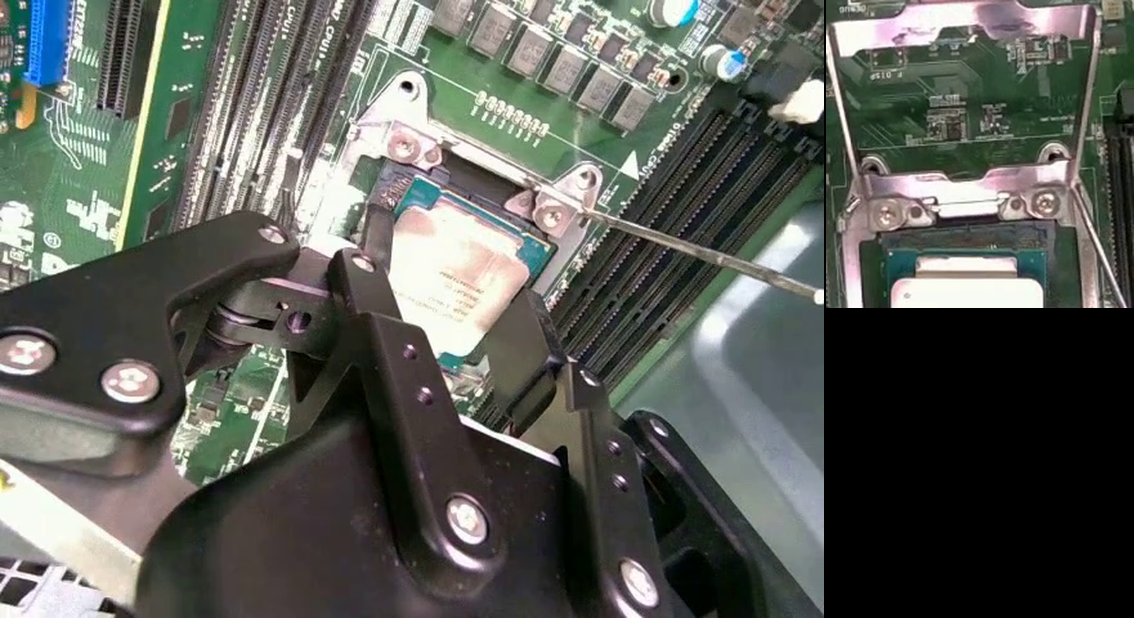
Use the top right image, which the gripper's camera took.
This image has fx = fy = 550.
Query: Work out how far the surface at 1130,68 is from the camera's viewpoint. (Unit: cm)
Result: 17.0 cm
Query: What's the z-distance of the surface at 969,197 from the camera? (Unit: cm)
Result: 16.2 cm
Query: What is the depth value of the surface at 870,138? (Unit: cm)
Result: 16.5 cm
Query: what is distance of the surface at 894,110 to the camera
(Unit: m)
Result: 0.165 m
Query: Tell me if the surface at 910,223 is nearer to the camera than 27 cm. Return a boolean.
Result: true
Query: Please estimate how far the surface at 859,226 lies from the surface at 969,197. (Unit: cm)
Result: 3.4 cm
